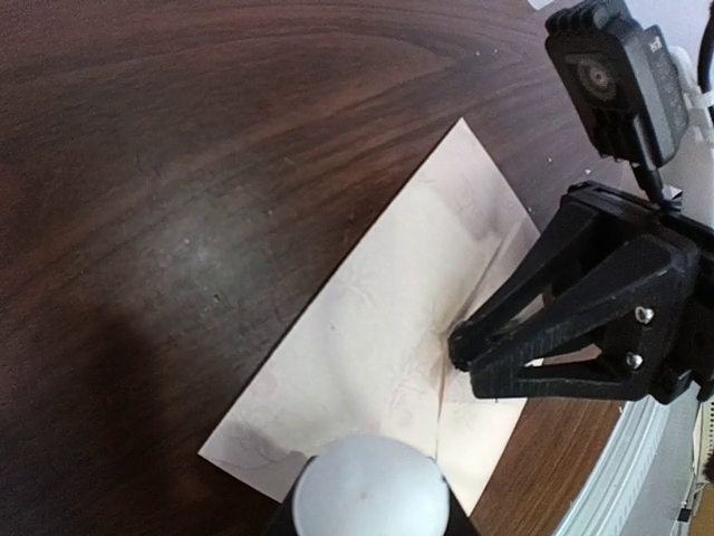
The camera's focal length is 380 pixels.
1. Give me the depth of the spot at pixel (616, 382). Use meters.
Close to 0.116 m.
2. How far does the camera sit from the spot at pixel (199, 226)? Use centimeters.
The depth is 9.2 cm.
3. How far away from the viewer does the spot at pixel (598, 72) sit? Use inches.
3.4 in from the camera.
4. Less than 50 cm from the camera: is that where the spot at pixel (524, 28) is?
yes
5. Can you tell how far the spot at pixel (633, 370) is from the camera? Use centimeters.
Around 11.1 cm.
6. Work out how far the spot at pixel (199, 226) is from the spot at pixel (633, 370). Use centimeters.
It's about 15.1 cm.
